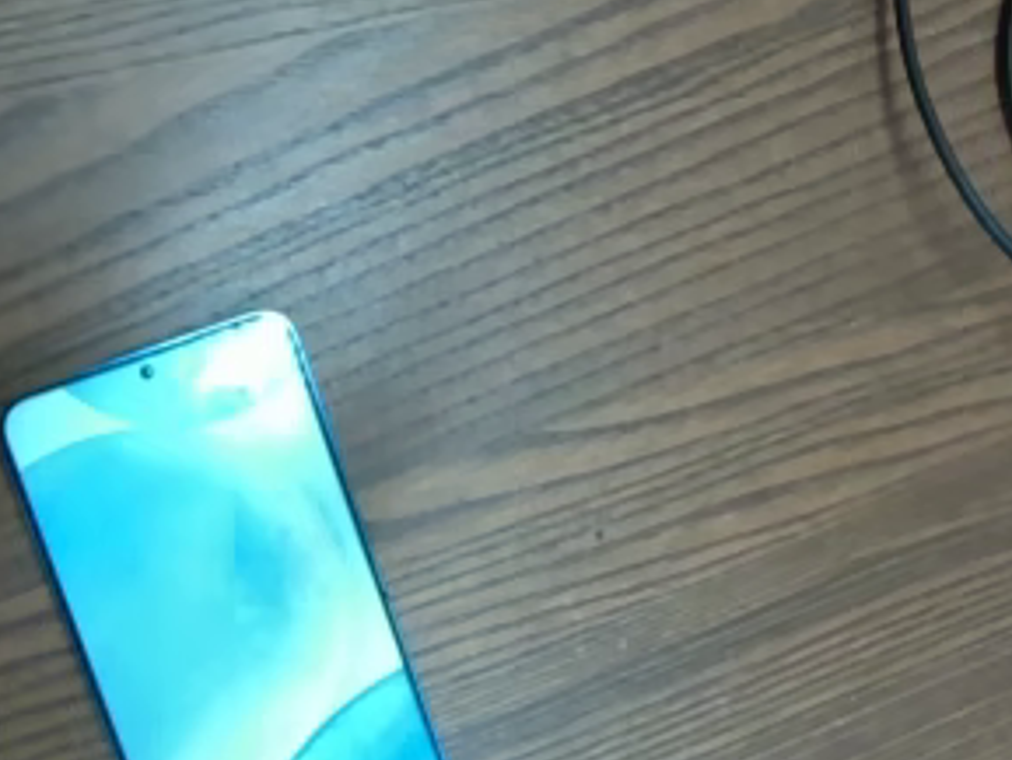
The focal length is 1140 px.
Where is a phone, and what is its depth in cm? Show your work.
Pixel: (176, 467)
Edge pixels: (96, 685), (380, 585)
Apparent size = √((380 - 96)² + (685 - 585)²) = 301 px
True size ≈ 7.3 cm
Depth = focal length · true size / apparent size = 1140 · 7.3 / 301 = 27.6 cm
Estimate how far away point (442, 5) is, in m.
0.316
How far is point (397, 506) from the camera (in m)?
0.309
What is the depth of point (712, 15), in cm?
34.2
